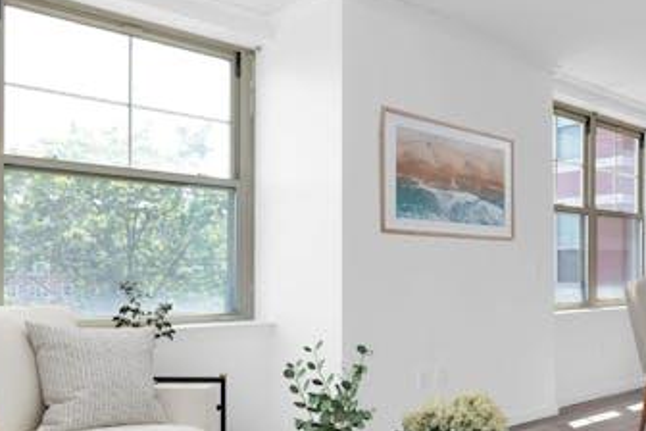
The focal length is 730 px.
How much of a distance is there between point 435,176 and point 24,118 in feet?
6.66

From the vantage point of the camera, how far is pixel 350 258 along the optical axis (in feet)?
12.5

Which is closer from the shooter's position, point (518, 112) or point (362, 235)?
point (362, 235)

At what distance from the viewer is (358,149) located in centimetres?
391

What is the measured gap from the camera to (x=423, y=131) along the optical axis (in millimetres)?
4184

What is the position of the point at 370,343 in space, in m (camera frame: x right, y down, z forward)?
(0.26, 0.68, 3.85)

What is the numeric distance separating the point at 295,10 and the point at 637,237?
12.1 feet

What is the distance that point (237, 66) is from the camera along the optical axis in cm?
462

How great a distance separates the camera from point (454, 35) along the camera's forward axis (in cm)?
437

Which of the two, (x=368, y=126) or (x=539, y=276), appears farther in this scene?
(x=539, y=276)

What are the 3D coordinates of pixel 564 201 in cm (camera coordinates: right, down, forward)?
(195, -13, 569)

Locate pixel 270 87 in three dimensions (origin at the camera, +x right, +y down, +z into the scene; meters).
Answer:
(-0.26, -0.71, 4.47)

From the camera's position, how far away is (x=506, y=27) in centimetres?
437

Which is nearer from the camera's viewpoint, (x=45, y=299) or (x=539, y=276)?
(x=45, y=299)

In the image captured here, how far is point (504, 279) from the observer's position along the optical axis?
451 cm

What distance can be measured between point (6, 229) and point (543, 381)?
127 inches

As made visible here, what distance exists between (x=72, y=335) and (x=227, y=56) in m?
2.15

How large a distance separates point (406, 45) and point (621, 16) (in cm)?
124

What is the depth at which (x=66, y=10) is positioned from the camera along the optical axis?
410cm

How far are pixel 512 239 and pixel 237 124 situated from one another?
1798 mm

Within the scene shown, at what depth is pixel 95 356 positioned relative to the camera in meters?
2.92
